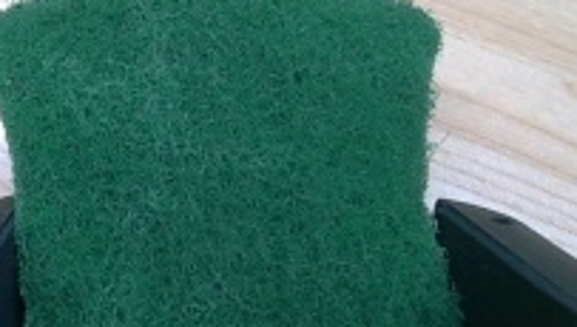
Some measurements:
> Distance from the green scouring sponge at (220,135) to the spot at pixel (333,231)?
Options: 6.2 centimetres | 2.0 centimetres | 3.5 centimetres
2.0 centimetres
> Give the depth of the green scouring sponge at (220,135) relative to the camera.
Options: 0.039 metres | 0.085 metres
0.085 metres
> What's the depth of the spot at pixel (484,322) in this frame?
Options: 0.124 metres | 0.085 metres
0.085 metres
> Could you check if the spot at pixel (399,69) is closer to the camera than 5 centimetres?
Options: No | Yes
No
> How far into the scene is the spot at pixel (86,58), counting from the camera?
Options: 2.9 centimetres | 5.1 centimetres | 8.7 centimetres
8.7 centimetres
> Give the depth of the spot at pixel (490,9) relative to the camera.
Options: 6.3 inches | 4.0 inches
6.3 inches
